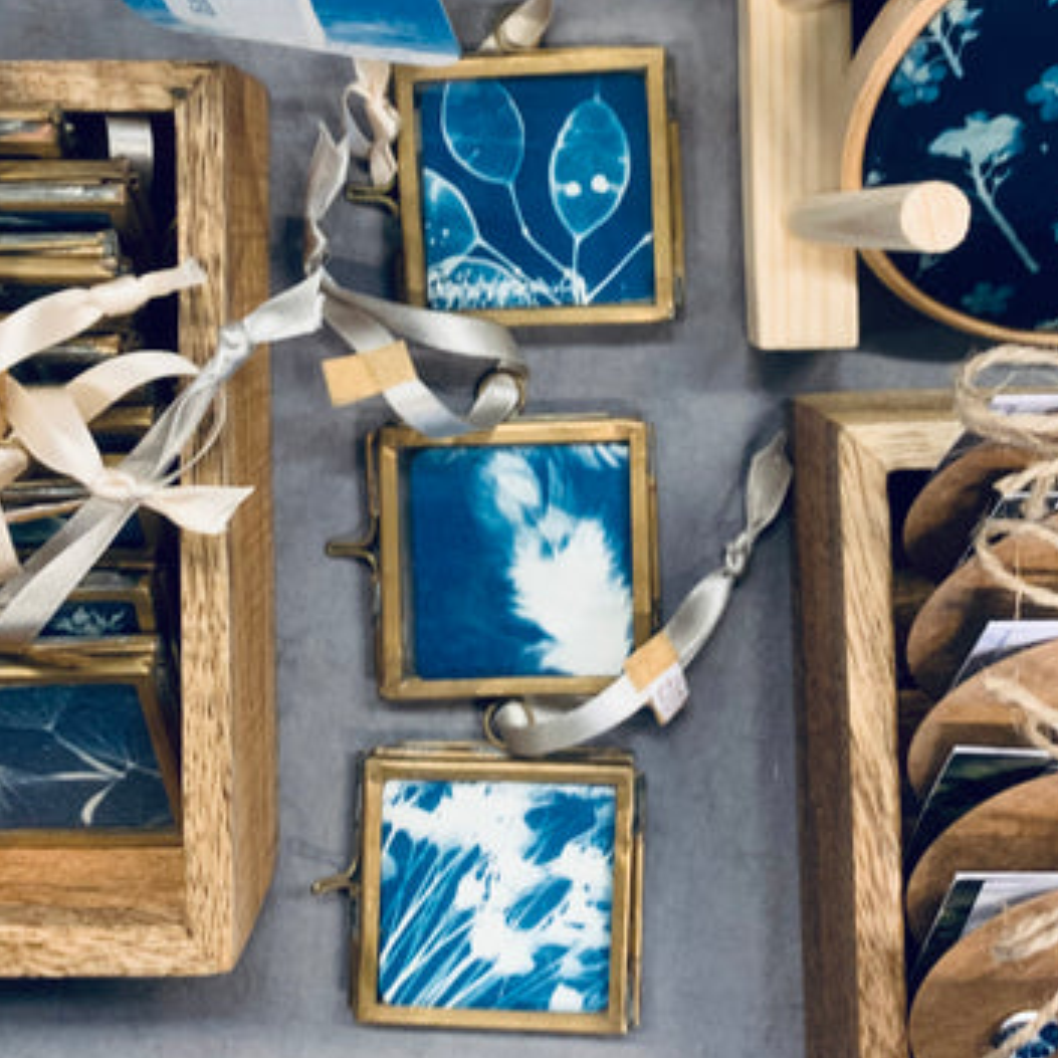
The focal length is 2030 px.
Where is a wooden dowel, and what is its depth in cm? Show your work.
Position in the image: (887, 218)
Edge pixels: (788, 221), (969, 215)
Apparent size = sqrt((969 - 788)^2 + (221 - 215)^2) = 181 px
Physical size ≈ 3.8 cm
Distance = focal length * physical size / apparent size = 2030 * 3.8 / 181 = 42.6 cm
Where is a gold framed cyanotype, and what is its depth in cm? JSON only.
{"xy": [28, 743], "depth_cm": 49.9}
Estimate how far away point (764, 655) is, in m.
0.55
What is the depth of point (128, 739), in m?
0.50
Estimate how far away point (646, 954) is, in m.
0.55
